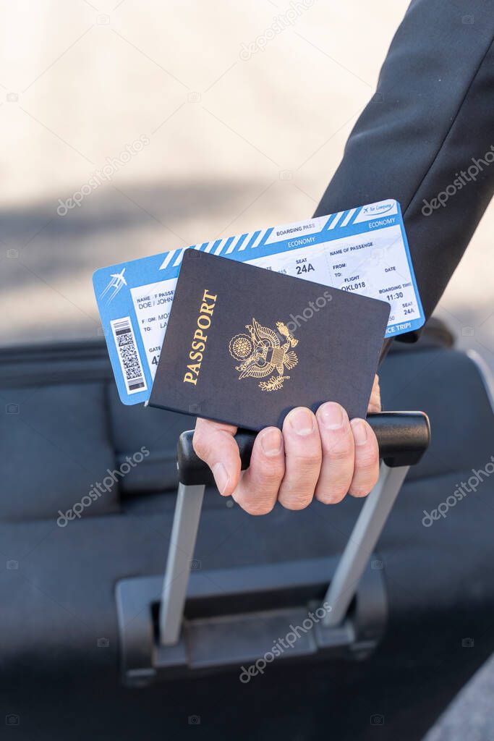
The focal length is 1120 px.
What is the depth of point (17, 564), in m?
0.769
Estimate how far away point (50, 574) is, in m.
0.770
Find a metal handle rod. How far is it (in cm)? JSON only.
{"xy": [362, 543], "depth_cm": 74.0}
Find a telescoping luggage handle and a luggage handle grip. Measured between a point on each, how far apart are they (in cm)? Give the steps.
Telescoping luggage handle: pixel (359, 545), depth ≈ 74.1 cm
Luggage handle grip: pixel (386, 428), depth ≈ 65.3 cm
Gap across the image ≈ 8.3 cm
Depth gap = 74.1 − 65.3 = 8.8 cm
Straight-line distance = √(gap across the image² + depth gap²) = √(8.3² + 8.8²) = 12.1 cm
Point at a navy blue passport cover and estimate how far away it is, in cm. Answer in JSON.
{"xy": [265, 345], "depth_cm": 62.6}
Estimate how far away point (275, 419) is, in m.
0.625
